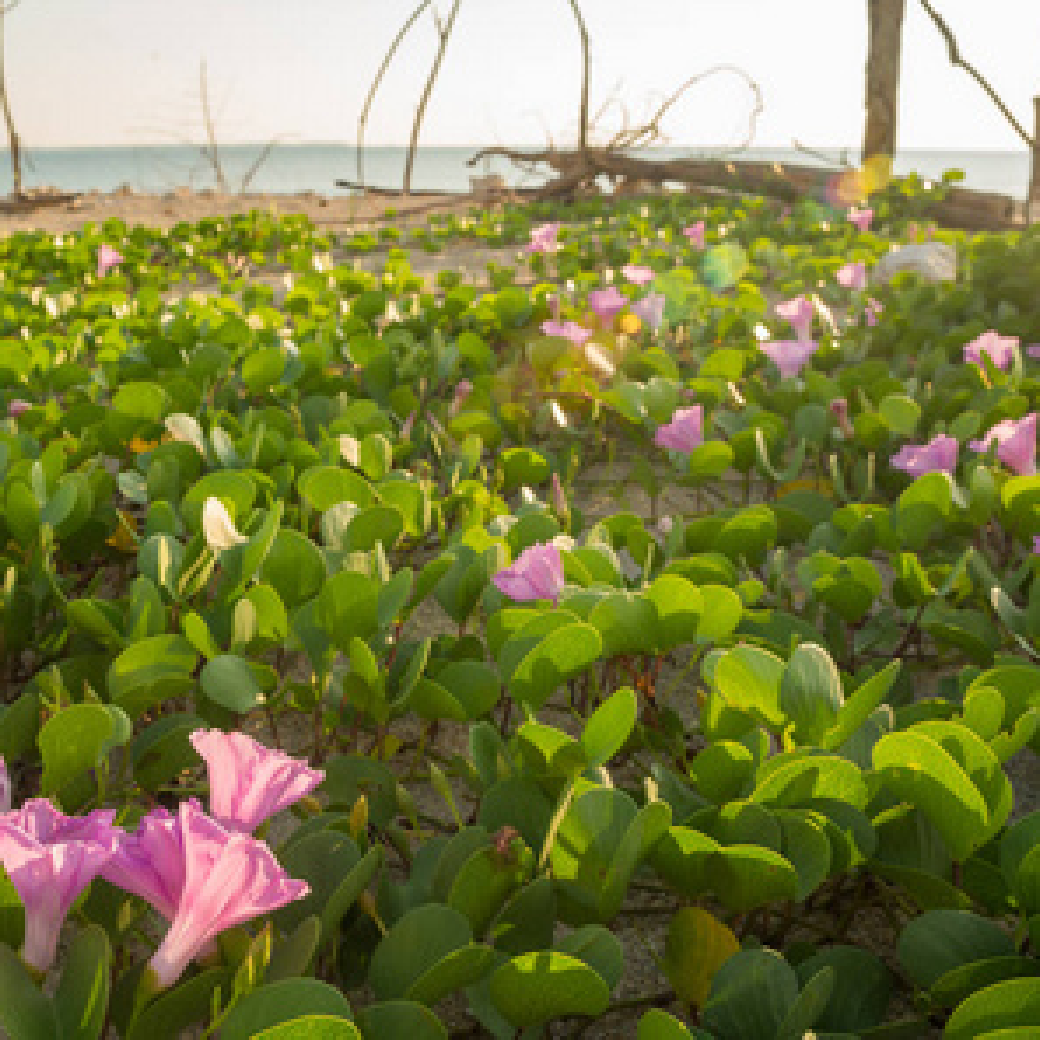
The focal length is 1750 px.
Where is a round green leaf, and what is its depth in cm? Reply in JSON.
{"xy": [548, 989], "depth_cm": 57.9}
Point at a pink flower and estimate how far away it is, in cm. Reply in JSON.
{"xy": [197, 884], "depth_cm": 55.2}
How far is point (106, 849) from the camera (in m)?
0.565
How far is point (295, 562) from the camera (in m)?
0.867
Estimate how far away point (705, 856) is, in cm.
62.6
